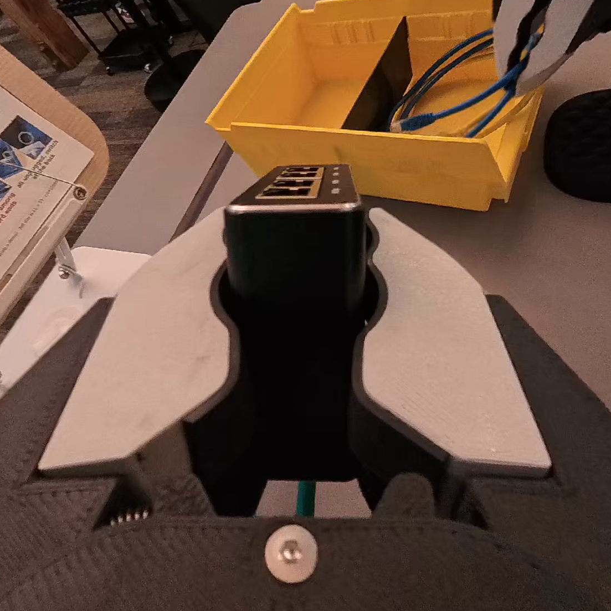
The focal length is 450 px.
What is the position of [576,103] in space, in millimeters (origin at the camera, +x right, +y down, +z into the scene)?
(257, -193, 398)

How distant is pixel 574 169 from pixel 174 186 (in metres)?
0.457

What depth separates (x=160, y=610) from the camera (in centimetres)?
5.1

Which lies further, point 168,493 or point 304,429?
point 304,429

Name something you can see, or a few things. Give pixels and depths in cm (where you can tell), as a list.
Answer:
- blue cord (455, 108)
- black ethernet switch (295, 263): 8.5 cm
- green cord (303, 499)
- black divider (379, 85): 44.1 cm

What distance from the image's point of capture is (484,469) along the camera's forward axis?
2.60 inches

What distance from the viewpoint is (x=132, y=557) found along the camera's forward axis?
2.14 inches

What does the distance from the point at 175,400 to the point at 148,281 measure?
34mm

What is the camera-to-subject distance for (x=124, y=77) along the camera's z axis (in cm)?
237.4

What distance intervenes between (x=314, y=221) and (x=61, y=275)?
21.11 inches

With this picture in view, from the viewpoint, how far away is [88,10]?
202.0 centimetres

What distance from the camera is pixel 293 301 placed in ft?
0.293

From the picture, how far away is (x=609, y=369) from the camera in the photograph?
12.44 inches

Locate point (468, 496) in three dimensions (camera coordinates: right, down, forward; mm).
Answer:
(22, 25, 66)

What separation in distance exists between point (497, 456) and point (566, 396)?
0.71 inches

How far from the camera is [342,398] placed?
9.9 cm
